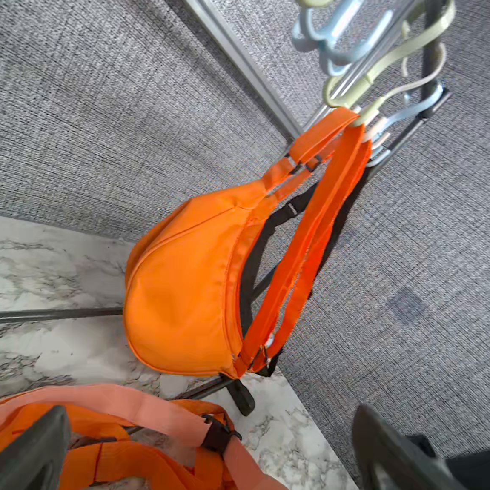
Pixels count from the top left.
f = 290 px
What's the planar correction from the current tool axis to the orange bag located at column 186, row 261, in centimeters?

left 2.3 cm; down 7.6 cm

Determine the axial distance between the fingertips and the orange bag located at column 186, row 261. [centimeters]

25.0 cm

